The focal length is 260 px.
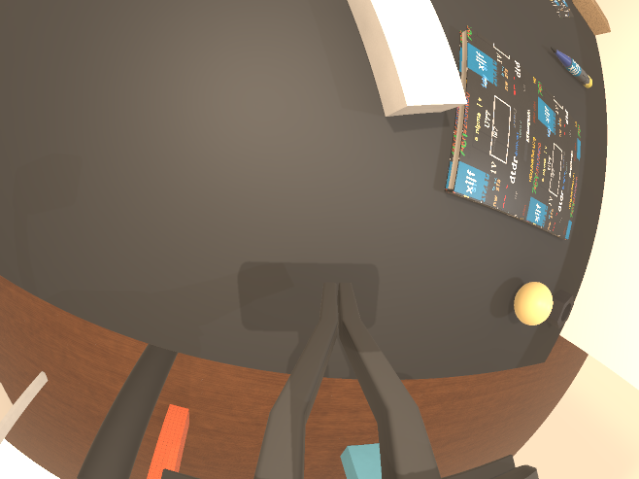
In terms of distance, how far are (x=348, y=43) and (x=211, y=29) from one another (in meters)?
0.079

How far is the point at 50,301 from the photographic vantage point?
0.113 m

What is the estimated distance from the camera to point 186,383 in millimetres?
902

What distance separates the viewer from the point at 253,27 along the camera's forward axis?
0.107 meters

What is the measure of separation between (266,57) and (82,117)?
0.120 meters

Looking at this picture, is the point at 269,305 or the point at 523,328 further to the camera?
the point at 523,328

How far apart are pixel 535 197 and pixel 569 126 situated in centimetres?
11.0

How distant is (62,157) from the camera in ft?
0.321

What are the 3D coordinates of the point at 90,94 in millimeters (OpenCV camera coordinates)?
(-139, -91, 94)

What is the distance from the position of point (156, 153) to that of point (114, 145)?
0.031 meters

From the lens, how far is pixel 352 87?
0.125m

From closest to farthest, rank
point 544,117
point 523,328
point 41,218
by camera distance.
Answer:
point 41,218 < point 544,117 < point 523,328

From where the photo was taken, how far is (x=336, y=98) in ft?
0.411

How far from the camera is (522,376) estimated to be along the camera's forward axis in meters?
1.454

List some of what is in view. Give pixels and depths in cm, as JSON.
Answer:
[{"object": "ball", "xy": [533, 303], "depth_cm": 15.7}, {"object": "block", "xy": [406, 50], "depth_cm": 9.9}, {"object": "book", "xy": [513, 141], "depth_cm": 14.1}, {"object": "nut", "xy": [558, 308], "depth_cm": 19.5}]

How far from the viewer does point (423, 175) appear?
0.144m

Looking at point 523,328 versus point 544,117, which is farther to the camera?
point 523,328

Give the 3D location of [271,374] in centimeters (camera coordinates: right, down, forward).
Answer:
(-20.1, 56.6, 95.9)
